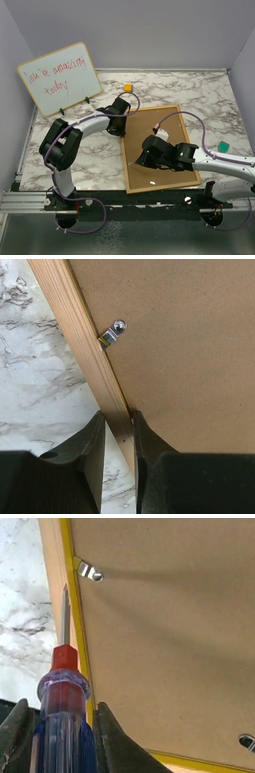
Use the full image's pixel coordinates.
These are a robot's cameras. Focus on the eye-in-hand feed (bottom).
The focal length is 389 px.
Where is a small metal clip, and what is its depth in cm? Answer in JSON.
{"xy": [90, 572], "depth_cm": 23.2}
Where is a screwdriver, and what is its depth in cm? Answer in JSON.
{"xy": [61, 746], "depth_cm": 11.6}
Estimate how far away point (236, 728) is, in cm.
22.3
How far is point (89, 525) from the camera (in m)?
0.222
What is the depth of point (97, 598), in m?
0.236
